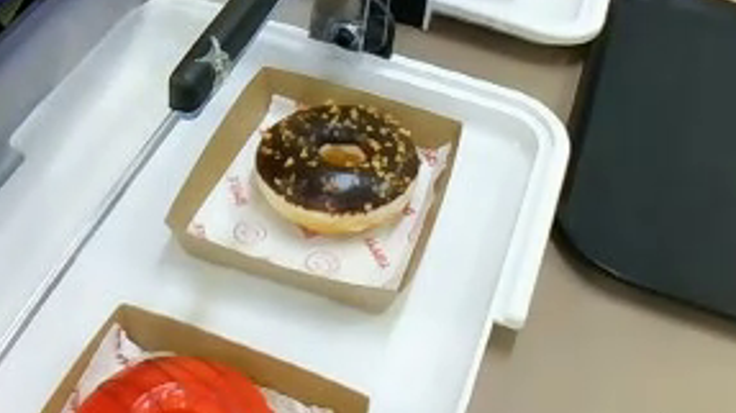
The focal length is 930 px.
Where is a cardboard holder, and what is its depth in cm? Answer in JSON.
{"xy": [434, 129], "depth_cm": 56.0}
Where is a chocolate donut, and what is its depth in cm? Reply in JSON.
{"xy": [337, 165], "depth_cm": 52.5}
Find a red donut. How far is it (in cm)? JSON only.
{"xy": [165, 398], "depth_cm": 39.6}
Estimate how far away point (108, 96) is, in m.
0.582
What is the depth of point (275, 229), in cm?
51.7
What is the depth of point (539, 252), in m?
0.505
